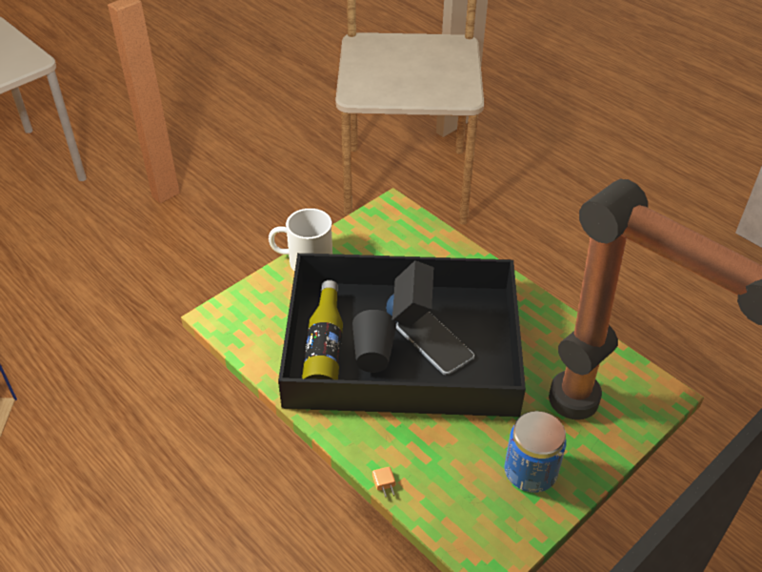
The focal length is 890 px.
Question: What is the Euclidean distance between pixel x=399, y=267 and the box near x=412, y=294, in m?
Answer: 0.17 meters

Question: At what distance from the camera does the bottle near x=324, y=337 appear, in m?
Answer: 1.52 meters

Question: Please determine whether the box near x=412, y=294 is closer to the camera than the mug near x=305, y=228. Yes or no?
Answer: yes

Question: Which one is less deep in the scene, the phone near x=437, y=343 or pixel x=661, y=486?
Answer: the phone near x=437, y=343

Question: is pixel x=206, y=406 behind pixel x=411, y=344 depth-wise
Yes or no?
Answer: yes

